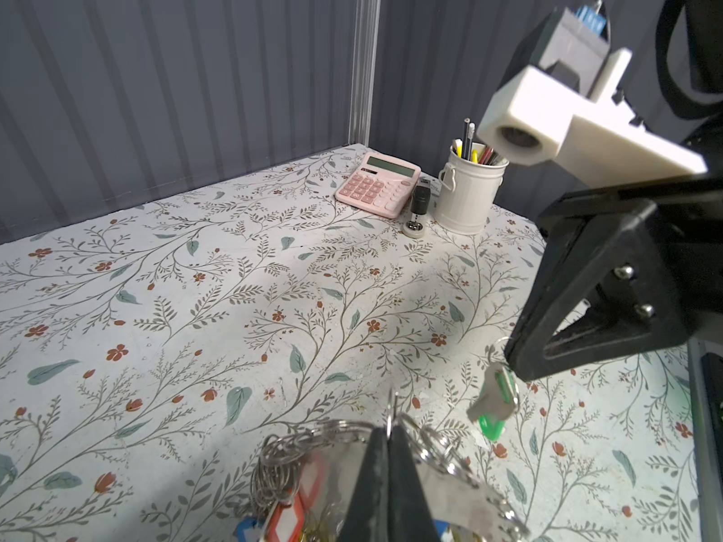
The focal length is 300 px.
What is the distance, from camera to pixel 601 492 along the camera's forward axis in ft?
0.78

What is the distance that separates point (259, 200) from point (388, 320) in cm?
30.8

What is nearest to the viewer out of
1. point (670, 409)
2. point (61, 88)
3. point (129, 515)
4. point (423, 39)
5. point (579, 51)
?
point (579, 51)

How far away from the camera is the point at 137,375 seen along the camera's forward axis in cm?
28.8

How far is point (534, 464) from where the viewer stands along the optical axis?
25.0 cm

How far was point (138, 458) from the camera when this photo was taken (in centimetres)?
24.0

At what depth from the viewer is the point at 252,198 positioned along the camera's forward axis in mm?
528

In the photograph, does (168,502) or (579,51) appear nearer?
(579,51)

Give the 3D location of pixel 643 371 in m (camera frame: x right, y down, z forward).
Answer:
(0.331, 0.110, 0.330)

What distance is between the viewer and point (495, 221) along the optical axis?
551 mm

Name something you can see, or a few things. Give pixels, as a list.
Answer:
- keys (492,422)

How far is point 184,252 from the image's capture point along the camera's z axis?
1.356ft

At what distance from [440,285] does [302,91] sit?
19.24 inches

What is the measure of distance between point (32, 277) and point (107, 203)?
6.10 inches

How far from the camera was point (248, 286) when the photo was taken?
379 mm

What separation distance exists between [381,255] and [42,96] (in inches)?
17.24

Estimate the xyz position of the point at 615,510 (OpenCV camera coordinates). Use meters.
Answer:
(0.205, 0.180, 0.229)

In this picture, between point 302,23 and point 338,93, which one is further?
point 338,93
